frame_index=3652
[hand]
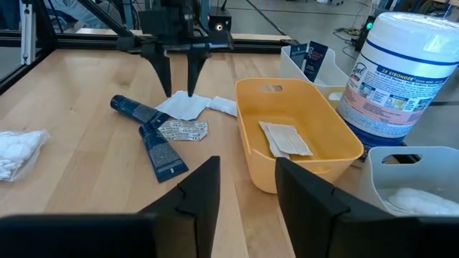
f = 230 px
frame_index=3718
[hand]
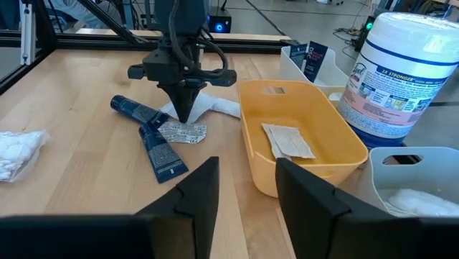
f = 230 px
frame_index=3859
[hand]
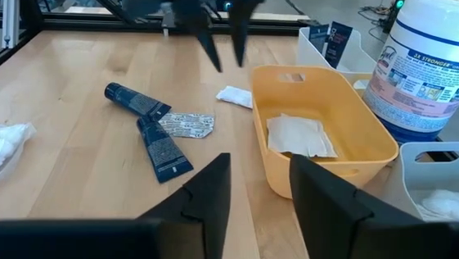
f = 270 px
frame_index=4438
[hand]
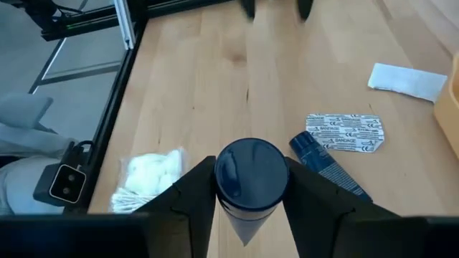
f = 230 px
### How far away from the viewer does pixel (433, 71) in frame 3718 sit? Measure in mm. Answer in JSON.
{"estimate_mm": 266}

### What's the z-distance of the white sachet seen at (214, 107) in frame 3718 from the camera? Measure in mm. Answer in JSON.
{"estimate_mm": 470}

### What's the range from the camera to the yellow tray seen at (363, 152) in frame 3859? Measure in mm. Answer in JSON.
{"estimate_mm": 329}

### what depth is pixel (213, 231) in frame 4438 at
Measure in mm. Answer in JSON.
{"estimate_mm": 267}

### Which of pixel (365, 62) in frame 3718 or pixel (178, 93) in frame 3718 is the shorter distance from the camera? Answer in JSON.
{"estimate": "pixel (365, 62) in frame 3718"}

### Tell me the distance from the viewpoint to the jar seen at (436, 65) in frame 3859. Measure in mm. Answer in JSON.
{"estimate_mm": 269}

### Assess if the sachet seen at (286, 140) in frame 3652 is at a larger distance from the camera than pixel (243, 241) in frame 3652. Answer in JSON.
{"estimate": true}

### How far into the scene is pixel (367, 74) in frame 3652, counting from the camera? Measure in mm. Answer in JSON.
{"estimate_mm": 307}

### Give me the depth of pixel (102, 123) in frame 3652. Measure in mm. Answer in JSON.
{"estimate_mm": 407}

